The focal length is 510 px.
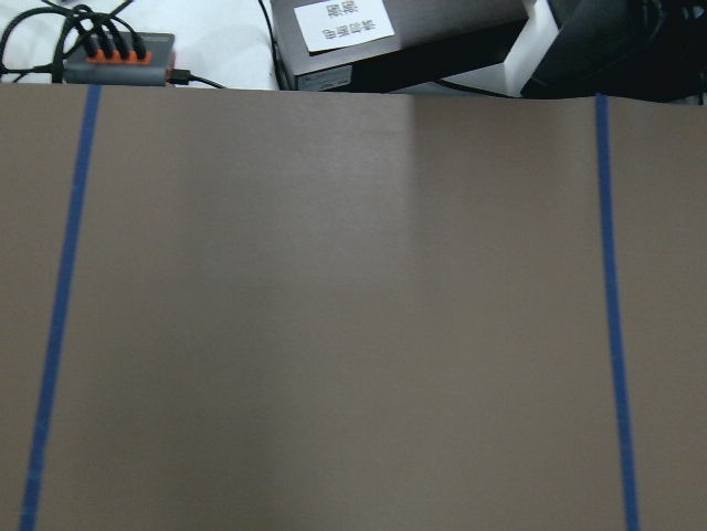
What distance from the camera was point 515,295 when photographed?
1.247 feet

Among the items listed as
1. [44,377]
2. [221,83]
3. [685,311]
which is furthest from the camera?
[221,83]

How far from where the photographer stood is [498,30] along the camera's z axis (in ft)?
1.55

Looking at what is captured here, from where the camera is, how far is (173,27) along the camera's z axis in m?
0.52

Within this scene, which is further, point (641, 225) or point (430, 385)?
point (641, 225)

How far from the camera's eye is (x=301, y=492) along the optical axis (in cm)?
34.1

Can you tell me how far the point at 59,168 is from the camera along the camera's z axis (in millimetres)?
380

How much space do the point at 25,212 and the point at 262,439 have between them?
237 millimetres

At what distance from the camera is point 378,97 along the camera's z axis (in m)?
0.41

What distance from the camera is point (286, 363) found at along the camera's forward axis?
35.9cm

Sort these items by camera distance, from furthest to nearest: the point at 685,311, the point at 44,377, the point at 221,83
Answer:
1. the point at 221,83
2. the point at 685,311
3. the point at 44,377

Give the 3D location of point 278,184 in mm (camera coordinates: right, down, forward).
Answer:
(-58, -60, 387)

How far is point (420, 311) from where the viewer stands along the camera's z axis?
1.224 feet

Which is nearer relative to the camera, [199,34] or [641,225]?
[641,225]

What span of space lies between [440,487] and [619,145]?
0.983ft

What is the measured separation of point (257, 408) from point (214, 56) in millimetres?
360

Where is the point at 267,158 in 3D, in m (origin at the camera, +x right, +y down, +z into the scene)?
(-0.067, -0.080, 0.391)

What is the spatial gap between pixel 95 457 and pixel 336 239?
220mm

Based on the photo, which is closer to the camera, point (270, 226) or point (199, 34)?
point (270, 226)

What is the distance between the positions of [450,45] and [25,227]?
384 mm

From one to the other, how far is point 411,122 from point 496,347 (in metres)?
0.19

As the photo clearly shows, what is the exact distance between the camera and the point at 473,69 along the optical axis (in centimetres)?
51.8

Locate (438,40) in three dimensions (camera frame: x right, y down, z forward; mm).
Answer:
(75, -201, 461)
